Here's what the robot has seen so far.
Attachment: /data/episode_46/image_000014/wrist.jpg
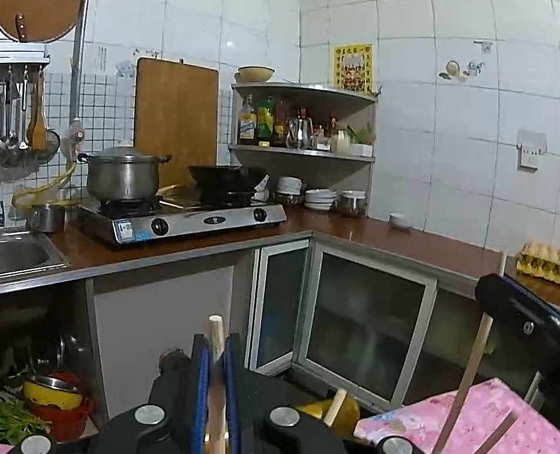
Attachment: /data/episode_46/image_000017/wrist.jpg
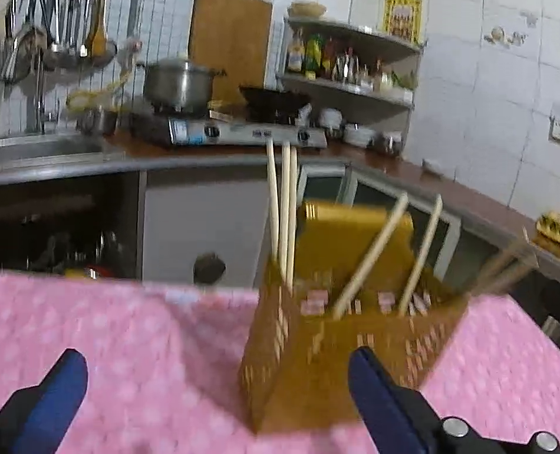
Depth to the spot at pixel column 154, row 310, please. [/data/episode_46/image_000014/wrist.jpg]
About 105 centimeters from the camera.
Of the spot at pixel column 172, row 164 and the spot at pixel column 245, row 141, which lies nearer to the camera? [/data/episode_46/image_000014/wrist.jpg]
The spot at pixel column 172, row 164 is closer to the camera.
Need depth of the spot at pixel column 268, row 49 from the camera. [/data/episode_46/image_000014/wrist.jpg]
190 centimeters, roughly.
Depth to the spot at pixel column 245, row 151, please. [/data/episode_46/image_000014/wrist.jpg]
Approximately 186 centimeters.
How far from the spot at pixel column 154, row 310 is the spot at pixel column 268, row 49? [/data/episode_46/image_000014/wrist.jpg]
They're about 156 centimeters apart.
